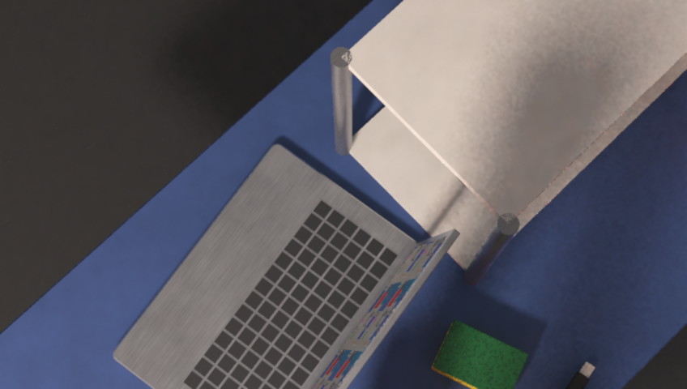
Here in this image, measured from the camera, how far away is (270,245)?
54.48 inches

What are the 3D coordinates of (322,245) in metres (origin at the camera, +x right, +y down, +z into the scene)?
(-0.025, 0.060, 1.382)

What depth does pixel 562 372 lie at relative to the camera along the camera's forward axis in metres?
1.362

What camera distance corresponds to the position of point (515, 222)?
1062 mm

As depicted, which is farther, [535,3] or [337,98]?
[337,98]

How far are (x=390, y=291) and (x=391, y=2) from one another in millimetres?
376

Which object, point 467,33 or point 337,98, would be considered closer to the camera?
point 467,33

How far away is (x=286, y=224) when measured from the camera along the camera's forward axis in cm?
138.9

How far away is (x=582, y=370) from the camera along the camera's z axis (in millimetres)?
1352

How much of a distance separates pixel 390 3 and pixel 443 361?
1.459 feet

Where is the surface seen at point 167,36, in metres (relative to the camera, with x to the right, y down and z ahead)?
(-0.315, -0.282, 2.121)

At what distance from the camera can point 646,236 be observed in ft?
4.578

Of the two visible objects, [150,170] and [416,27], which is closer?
[416,27]

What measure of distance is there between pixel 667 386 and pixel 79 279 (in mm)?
1061

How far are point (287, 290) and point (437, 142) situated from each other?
366mm

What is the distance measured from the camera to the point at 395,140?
140.9 centimetres

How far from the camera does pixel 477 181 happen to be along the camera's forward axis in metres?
1.070
